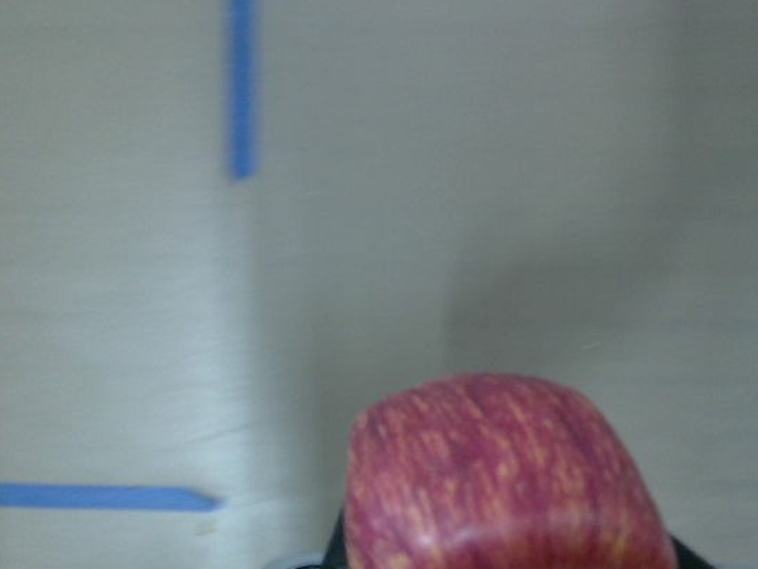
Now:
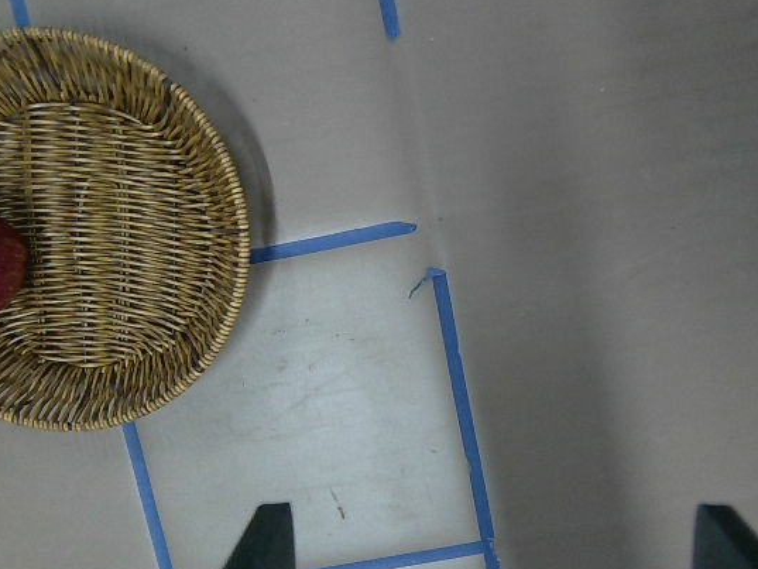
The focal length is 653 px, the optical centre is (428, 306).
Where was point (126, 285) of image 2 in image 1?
out of view
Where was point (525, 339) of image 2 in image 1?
out of view
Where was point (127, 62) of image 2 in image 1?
out of view
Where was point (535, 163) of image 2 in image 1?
hidden
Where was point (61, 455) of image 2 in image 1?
out of view
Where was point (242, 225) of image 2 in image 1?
out of view
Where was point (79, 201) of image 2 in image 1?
out of view
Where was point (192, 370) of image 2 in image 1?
out of view
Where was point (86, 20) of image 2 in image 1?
out of view
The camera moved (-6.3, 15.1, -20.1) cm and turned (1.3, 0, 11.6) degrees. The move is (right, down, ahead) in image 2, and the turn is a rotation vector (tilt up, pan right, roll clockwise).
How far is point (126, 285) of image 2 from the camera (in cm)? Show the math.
Match in image 1: out of view, so can't triangulate
Estimated depth ~ 44.6 cm
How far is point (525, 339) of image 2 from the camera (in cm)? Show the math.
Match in image 1: out of view, so can't triangulate
Estimated depth ~ 45.2 cm
